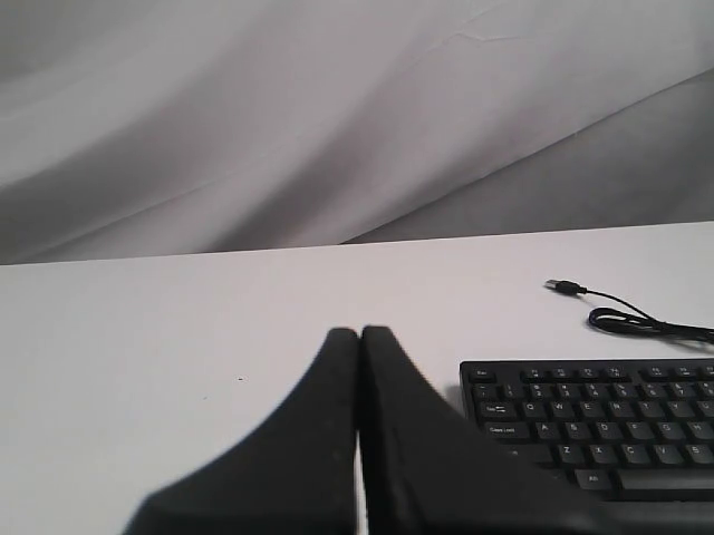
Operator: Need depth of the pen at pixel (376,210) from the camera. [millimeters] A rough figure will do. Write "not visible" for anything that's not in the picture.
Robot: not visible
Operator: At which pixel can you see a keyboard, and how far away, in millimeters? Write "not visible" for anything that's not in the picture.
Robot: (591,414), 357 millimeters
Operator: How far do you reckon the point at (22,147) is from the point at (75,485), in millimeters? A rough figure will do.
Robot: 469
